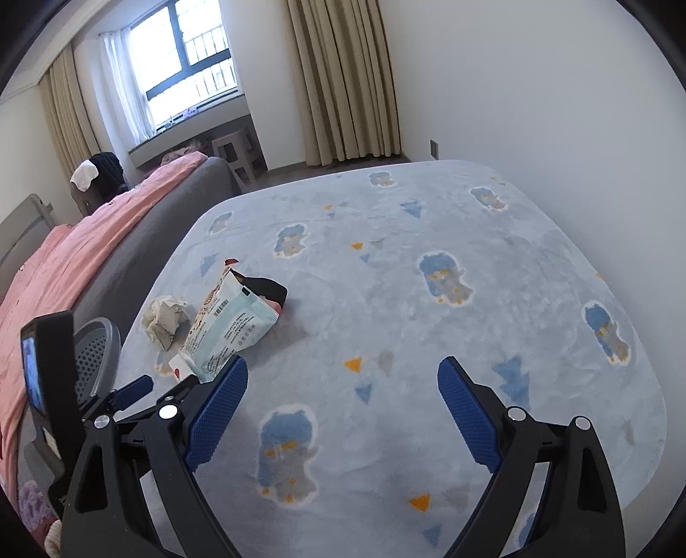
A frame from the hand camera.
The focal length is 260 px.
Query: Quick one: depth of point x=315, y=263 (meters)? Just the number.
Result: 0.338
Query: what depth is the card at x=178, y=369 at
Give it in meters. Just the number.
Result: 0.220
Query: What is the distance between the camera and point x=450, y=279 (meters)? Just the number.
Result: 0.276
Query: Distance from the card at x=178, y=369 to point x=200, y=244 (meters)? Just the number.
Result: 0.301
Query: How far does the camera sit from point x=176, y=250 (meters)? Just the number.
Result: 0.455
Query: is point x=381, y=129 closer than 2.9 meters to the camera
Result: Yes.
Query: What depth would a depth sensor at the camera report for point x=200, y=244 (meters)? Just the number.
Result: 0.447
